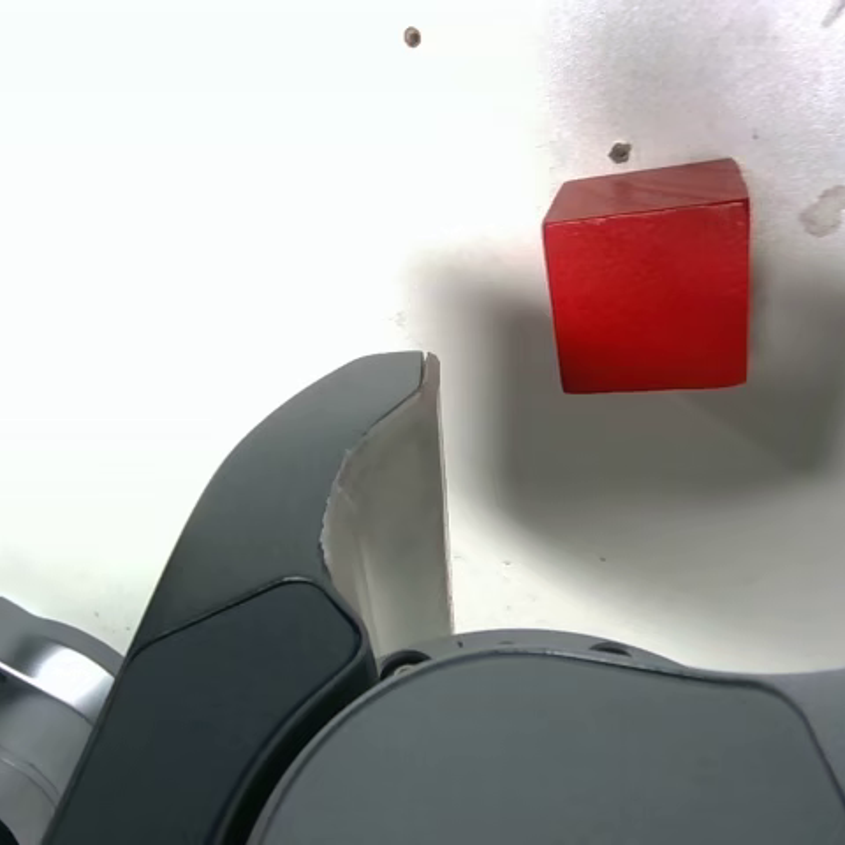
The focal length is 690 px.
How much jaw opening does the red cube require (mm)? roughly 37 millimetres
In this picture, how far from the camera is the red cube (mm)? roughly 131 millimetres
